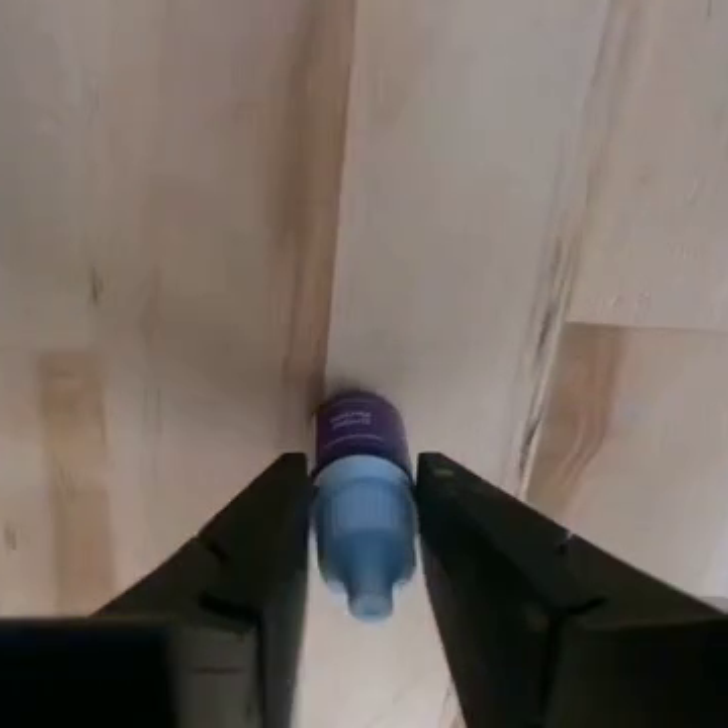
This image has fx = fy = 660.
What is the distance that the fingertips are from the tiny food coloring bottle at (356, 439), in m? Answer in JSON.
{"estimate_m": 0.007}

